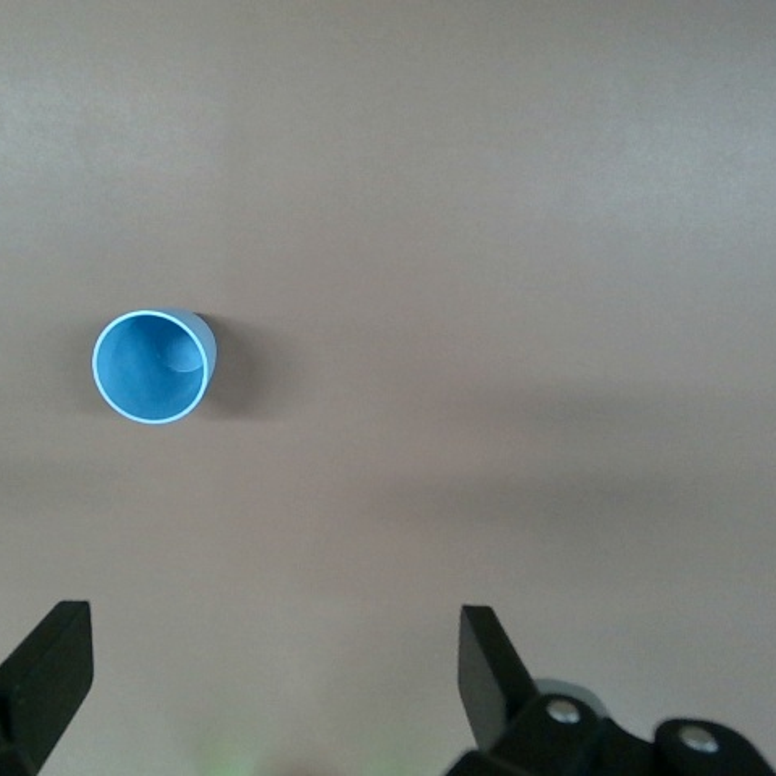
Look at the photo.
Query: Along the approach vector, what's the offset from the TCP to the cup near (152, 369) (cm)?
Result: approximately 35.8 cm
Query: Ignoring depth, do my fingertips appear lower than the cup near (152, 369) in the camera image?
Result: yes
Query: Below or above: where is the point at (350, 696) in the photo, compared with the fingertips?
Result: below
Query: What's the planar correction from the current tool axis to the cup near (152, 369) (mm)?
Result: left: 125 mm / up: 36 mm
